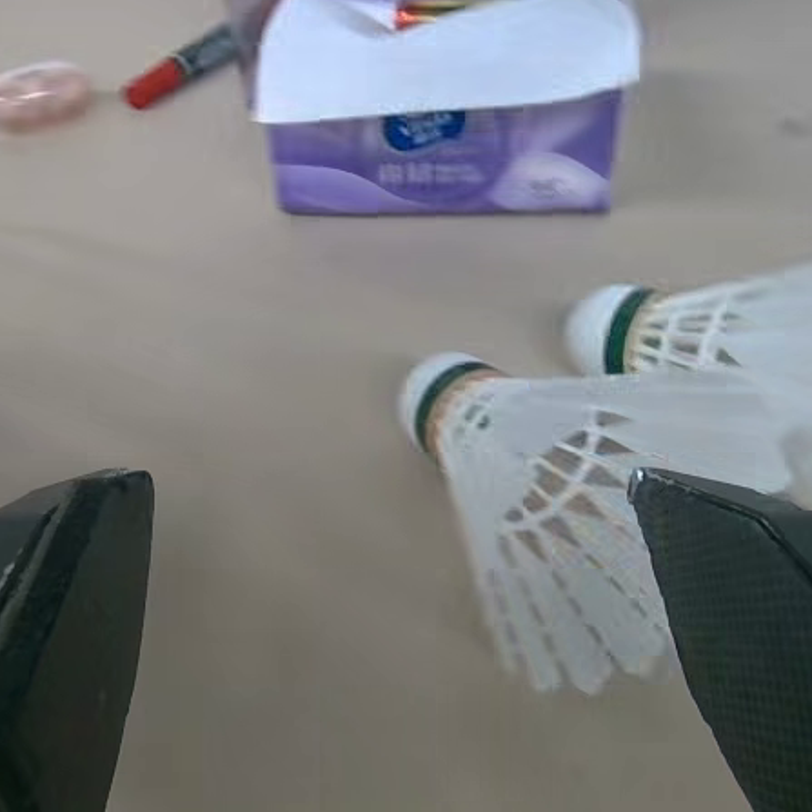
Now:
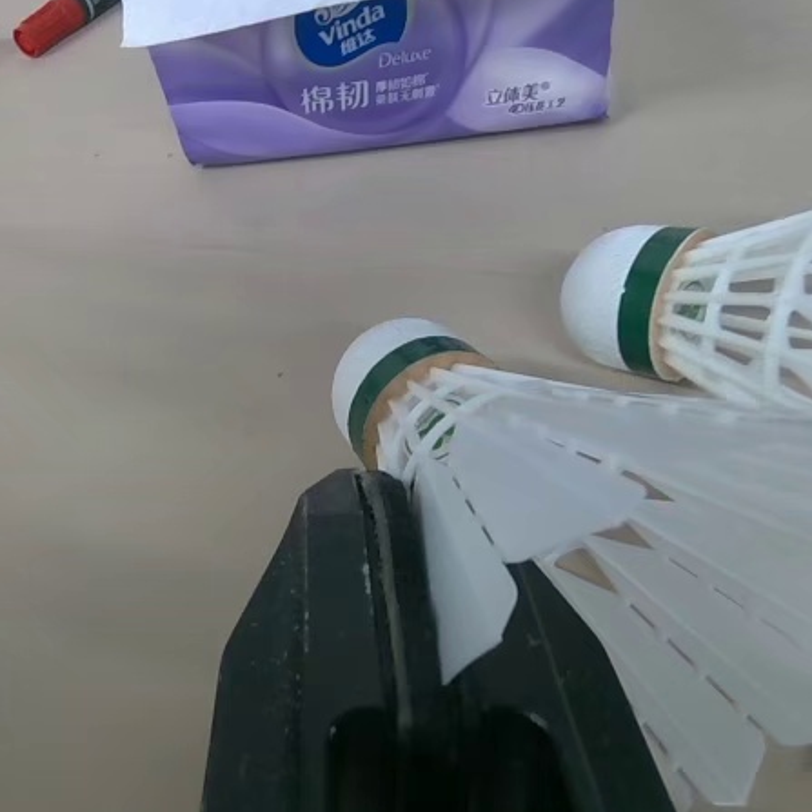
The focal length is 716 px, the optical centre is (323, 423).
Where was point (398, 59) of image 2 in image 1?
[455, 151]
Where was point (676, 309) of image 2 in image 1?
[642, 340]
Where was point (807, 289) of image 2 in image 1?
[723, 331]
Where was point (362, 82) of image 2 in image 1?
[426, 165]
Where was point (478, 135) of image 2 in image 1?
[510, 211]
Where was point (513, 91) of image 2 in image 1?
[538, 184]
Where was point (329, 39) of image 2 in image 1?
[406, 131]
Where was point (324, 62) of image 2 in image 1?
[400, 147]
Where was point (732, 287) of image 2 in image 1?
[678, 327]
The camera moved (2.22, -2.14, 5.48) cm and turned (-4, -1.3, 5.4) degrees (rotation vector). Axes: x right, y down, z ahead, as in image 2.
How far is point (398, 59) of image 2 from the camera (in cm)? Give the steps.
Same point in image 1: (455, 151)
Lens distortion: small
Corrected for the turn = (455, 151) rotated by (4, 1.3, -5.4) degrees = (447, 78)
Shift in x = 447 - 398 = 49 px
Pixels from centre = 447 - 323 = 124 px
Depth = (focal length · move right - pixels from centre · move ahead) / shift = (716 · 2.22 - 124 · 5.48) / 49 = (1589.52 - 679.52) / 49 = 910 / 49 = 18.6 cm
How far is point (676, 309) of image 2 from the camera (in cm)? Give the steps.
Same point in image 1: (642, 340)
Lens distortion: small
Corrected for the turn = (642, 340) rotated by (4, 1.3, -5.4) degrees = (654, 257)
Shift in y = 257 - 309 = -52 px
Pixels from centre = 257 - 423 = -166 px
Depth = (focal length · move down - pixels from centre · move ahead) / shift = (716 · (-2.14) - (-166) · 5.48) / (-52) = (-1532.24 - (-909.68)) / (-52) = -622.56 / (-52) = 12.0 cm
